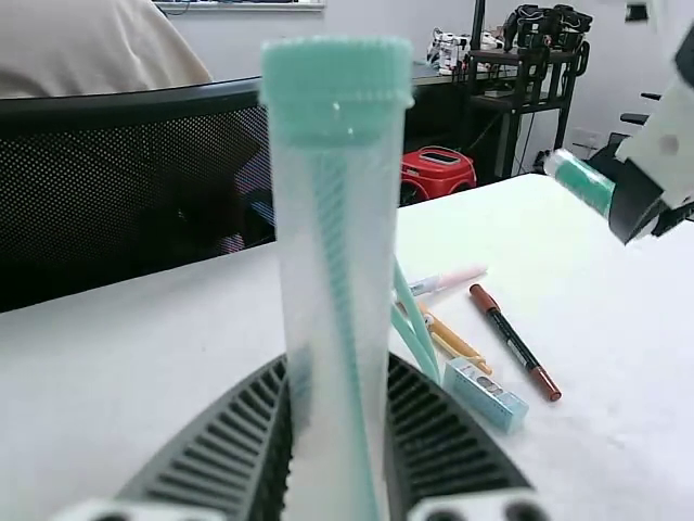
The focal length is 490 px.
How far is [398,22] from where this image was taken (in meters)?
2.85

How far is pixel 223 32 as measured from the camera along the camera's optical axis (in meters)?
2.40

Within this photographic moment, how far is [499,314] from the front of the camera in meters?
0.41

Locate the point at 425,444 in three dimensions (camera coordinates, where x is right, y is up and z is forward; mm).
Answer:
(16, -37, 102)

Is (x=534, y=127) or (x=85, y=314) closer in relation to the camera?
(x=85, y=314)

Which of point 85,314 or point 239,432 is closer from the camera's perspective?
point 239,432

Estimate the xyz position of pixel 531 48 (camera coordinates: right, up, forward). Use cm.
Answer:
(77.3, 91.0, 207.5)

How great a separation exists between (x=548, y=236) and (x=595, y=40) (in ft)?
8.35

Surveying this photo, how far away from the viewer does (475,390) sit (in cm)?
32.5

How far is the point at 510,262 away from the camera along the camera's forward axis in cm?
50.9

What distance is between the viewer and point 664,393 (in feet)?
1.10

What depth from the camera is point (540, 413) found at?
320 millimetres

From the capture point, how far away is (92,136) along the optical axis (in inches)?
18.12

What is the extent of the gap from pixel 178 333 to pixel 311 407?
1.029 feet

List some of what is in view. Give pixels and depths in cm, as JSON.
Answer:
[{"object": "pouch", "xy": [332, 218], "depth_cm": 9.9}]

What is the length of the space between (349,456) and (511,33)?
2.41m

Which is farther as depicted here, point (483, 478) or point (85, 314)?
point (85, 314)

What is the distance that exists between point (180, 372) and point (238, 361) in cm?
4.2
